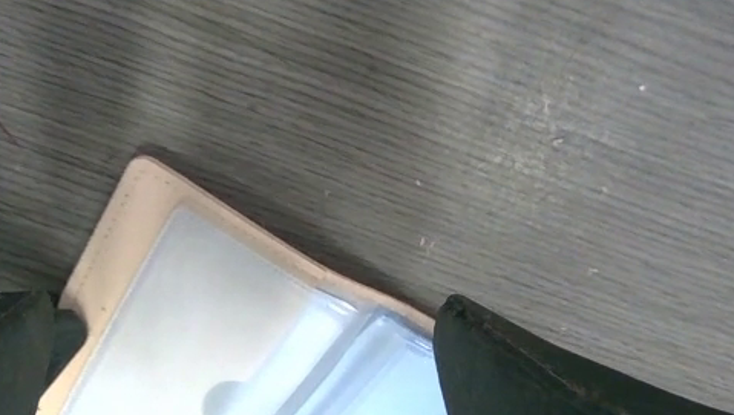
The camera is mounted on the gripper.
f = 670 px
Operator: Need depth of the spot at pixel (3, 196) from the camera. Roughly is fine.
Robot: Its depth is about 17 cm.
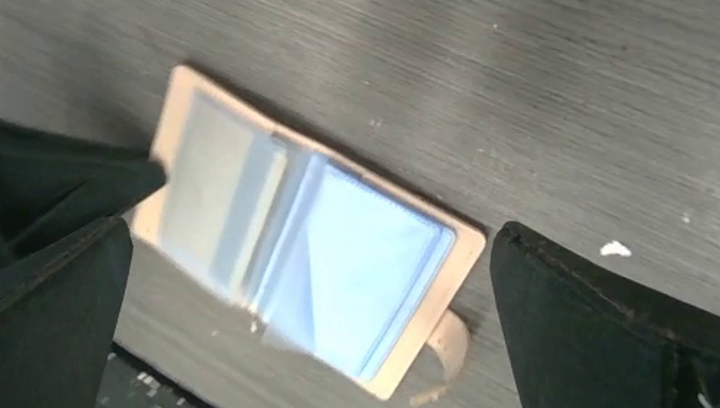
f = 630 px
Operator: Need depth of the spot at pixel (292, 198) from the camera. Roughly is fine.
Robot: Its depth is about 29 cm.
